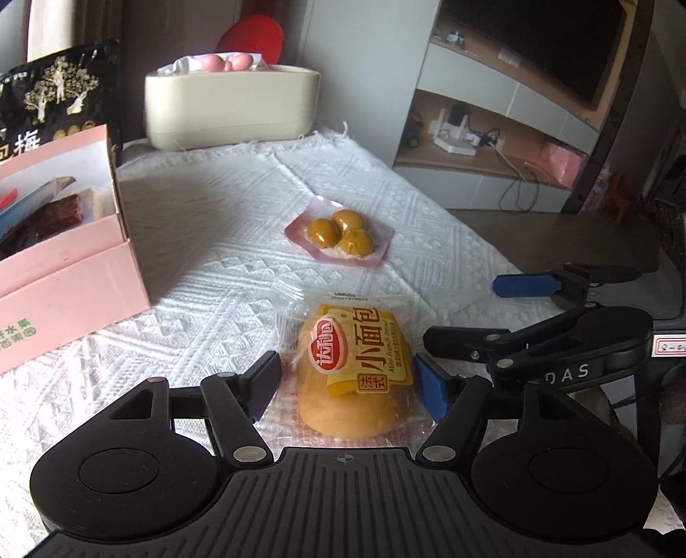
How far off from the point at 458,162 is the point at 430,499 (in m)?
1.573

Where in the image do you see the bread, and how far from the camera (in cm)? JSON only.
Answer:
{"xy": [355, 378], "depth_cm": 11.9}

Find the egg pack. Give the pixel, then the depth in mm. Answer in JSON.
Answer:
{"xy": [339, 234], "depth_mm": 247}

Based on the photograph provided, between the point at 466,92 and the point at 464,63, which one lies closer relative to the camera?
the point at 464,63

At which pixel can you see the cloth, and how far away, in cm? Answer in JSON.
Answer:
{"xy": [206, 258], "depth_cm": 21.1}

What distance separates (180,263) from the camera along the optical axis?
0.202 metres

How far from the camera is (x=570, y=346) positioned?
11.1 centimetres

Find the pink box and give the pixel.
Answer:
(64,275)

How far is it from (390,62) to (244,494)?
3.812ft

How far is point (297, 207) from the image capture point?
280 mm

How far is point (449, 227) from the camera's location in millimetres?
310

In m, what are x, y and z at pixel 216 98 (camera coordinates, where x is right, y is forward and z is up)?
(-0.151, 0.312, 0.218)

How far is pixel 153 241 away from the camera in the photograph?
0.211 m

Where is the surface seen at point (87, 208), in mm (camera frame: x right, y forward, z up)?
(-197, 183, 57)

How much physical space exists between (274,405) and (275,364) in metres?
0.031

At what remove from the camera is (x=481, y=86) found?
1.077 m

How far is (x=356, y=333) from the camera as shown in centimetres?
13.3

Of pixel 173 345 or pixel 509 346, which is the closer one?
pixel 509 346

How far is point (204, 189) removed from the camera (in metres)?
0.277

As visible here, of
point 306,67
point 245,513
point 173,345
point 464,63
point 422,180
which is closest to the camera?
point 245,513

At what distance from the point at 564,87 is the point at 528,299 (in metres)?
2.029
